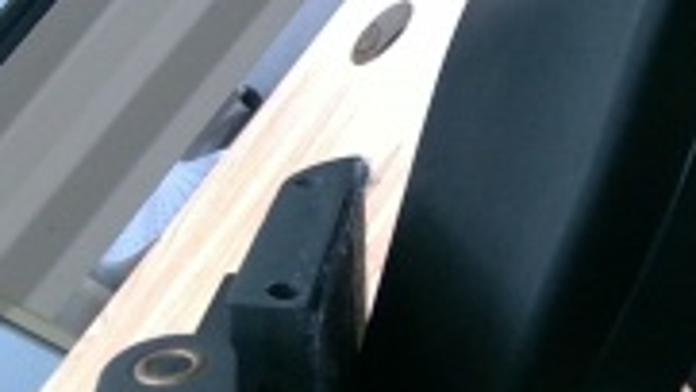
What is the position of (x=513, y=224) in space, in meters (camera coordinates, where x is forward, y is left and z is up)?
(0.077, -0.016, -0.003)

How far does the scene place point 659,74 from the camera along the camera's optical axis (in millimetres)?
68

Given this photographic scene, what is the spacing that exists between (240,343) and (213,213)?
1.474 feet

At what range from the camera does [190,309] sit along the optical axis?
46.5 cm

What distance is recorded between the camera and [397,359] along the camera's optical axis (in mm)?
89

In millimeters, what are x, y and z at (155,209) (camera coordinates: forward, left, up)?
(1993, 439, -30)

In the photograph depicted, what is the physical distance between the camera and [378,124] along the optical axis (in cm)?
43.5

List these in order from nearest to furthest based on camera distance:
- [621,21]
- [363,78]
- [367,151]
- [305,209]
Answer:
[621,21] < [305,209] < [367,151] < [363,78]

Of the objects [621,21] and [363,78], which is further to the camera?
[363,78]

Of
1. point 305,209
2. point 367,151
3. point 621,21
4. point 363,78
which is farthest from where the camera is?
point 363,78

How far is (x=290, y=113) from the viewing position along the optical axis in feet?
1.733

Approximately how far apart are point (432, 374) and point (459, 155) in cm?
2.3

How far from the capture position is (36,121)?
1.427m

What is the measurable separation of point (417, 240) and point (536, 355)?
0.023 metres

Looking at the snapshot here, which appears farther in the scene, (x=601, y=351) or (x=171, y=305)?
(x=171, y=305)

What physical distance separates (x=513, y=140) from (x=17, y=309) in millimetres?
1508

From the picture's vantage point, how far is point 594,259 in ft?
0.231

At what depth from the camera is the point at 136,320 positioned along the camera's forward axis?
507 mm

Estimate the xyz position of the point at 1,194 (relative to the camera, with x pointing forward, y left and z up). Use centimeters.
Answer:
(142.2, 55.9, 0.4)

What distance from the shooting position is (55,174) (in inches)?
57.50

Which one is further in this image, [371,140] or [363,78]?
[363,78]

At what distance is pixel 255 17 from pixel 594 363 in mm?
1554

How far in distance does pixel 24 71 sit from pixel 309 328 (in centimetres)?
143.8
